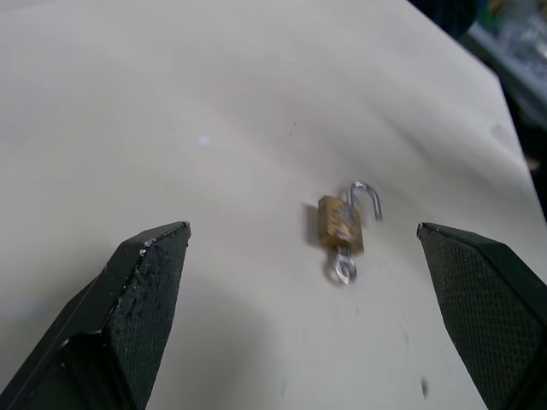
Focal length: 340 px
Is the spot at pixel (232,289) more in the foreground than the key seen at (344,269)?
Yes.
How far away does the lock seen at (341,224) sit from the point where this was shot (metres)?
0.145m.
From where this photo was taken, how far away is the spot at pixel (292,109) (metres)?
0.189m.
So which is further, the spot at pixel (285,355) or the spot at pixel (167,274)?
The spot at pixel (285,355).
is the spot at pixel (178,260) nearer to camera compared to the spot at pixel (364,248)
Yes.
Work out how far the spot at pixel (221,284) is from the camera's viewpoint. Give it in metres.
0.107m.
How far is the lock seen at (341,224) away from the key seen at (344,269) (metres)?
0.019m.
